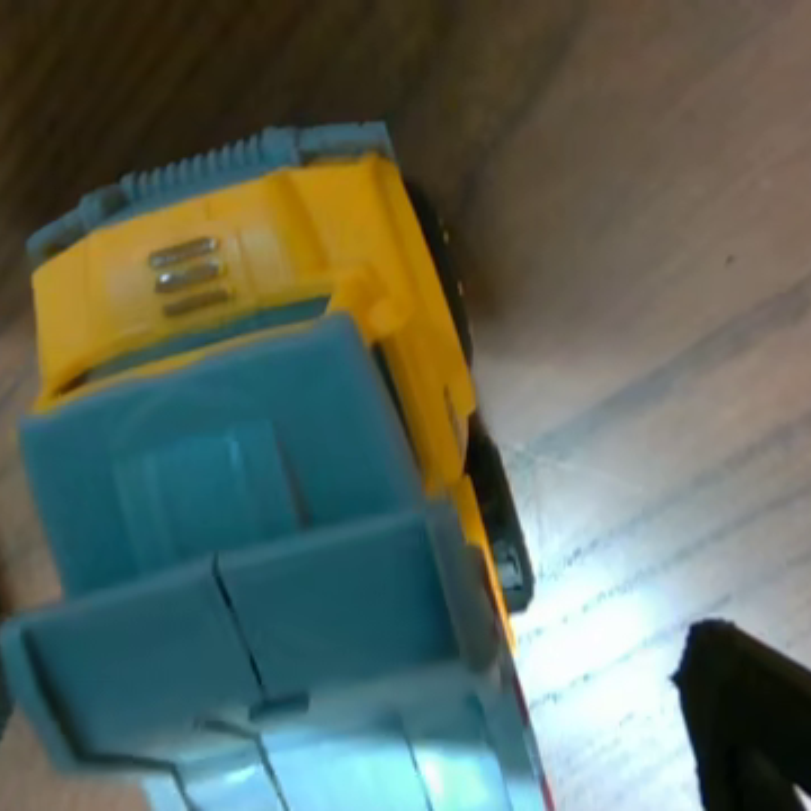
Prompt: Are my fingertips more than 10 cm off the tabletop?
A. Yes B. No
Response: B. No

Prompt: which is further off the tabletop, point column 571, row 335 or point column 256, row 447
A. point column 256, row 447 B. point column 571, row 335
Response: A. point column 256, row 447

